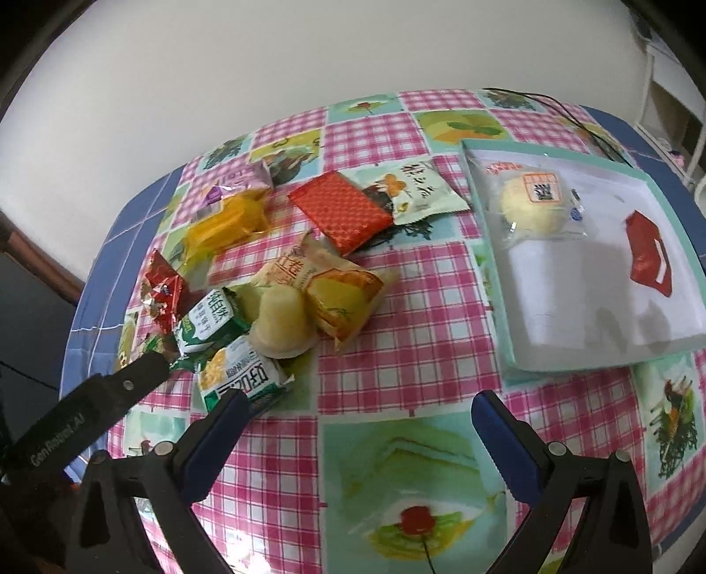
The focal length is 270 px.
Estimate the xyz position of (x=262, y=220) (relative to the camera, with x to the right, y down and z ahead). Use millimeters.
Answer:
(-95, -90, 250)

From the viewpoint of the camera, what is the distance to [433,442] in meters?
0.15

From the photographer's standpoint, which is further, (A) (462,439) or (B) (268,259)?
(B) (268,259)

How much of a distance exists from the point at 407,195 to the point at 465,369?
0.482 feet

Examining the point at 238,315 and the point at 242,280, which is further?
the point at 242,280

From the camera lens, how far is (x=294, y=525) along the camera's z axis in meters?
0.13

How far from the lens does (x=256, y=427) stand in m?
0.17

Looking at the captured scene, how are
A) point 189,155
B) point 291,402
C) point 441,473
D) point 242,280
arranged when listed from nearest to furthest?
point 441,473 → point 291,402 → point 242,280 → point 189,155

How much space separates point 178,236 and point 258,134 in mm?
218

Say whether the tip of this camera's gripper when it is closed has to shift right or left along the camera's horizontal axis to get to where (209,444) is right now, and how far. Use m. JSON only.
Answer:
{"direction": "left", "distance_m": 0.049}

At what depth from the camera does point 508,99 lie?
0.29 metres

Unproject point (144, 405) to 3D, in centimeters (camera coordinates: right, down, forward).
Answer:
(-22.0, 9.7, 20.4)

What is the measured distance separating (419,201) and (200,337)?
0.21m

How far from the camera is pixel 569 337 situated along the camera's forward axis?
5.92 inches

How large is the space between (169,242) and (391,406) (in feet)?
1.16

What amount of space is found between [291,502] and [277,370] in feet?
0.30

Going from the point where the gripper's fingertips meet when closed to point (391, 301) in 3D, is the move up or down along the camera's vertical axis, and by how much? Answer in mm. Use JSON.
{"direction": "up", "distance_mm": 44}

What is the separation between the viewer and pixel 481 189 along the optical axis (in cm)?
18.8

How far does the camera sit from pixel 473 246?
200 millimetres

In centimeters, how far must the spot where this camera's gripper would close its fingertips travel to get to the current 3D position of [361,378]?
4.7

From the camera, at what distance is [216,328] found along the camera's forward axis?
190 millimetres

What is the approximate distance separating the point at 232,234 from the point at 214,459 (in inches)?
8.81

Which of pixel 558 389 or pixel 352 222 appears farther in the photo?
pixel 352 222

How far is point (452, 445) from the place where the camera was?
0.14 m

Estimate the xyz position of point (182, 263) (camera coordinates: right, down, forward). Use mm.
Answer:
(-212, -58, 276)

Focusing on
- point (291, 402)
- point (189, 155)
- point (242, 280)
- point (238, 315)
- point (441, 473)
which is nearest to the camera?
point (441, 473)

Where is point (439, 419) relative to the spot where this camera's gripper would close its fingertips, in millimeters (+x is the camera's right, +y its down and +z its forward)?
(50, 31, 24)
